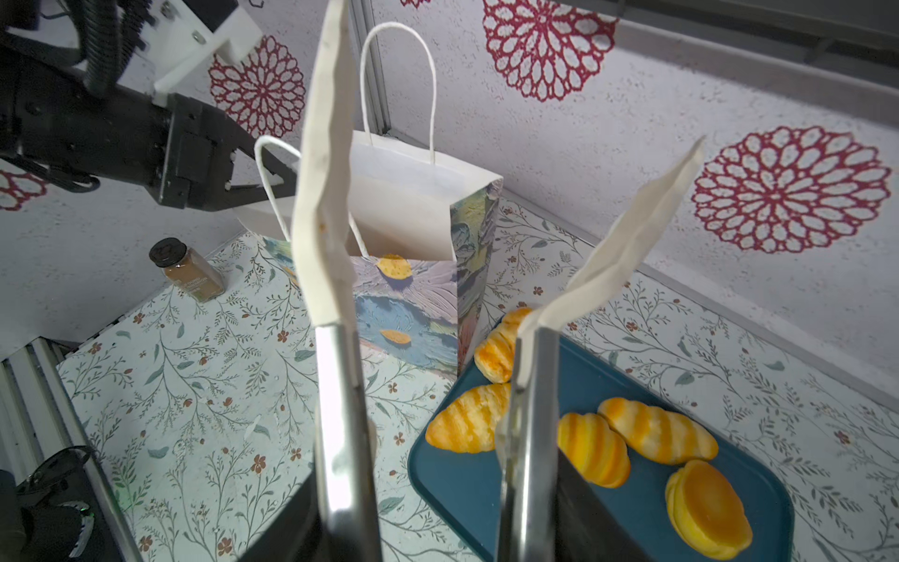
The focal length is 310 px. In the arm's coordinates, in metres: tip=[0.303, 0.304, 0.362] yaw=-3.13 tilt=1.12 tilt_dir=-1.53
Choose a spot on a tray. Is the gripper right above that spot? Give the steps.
Tray: pixel (457, 481)
Where the gripper would land: (459, 508)
Offset right in the image ≈ -0.002 m
Offset up in the image ≈ 0.025 m
Image right, in the arm's axes = (cos(yaw), sin(yaw)) = (cos(-3.13), sin(-3.13)) = (-1.000, -0.012)
Image up, in the arm's axes = (-sin(yaw), cos(yaw)) = (0.012, -1.000)
Move = offset right × image right + offset up × image up = -0.002 × (-1.000, -0.012) + 0.025 × (0.012, -1.000) = (0.002, -0.025) m
Target = tip + move = (0.303, 0.304) + (0.002, -0.025) = (0.305, 0.279) m
Length of the move = √(0.002² + (-0.025)²) = 0.025 m
Lined up (within 0.02 m)? 0.025 ≥ 0.02, so no
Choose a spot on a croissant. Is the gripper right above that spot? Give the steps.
Croissant: pixel (660, 434)
Where the gripper would land: (459, 508)
Offset right in the image ≈ 0.237 m
Offset up in the image ≈ 0.062 m
Image right, in the arm's axes = (cos(yaw), sin(yaw)) = (cos(-3.13), sin(-3.13)) = (-1.000, -0.012)
Image up, in the arm's axes = (-sin(yaw), cos(yaw)) = (0.012, -1.000)
Move = offset right × image right + offset up × image up = 0.237 × (-1.000, -0.012) + 0.062 × (0.012, -1.000) = (-0.236, -0.065) m
Target = tip + move = (0.303, 0.304) + (-0.236, -0.065) = (0.067, 0.239) m
Length of the move = √((-0.236)² + (-0.065)²) = 0.245 m
Lined up (within 0.02 m)? 0.245 ≥ 0.02, so no
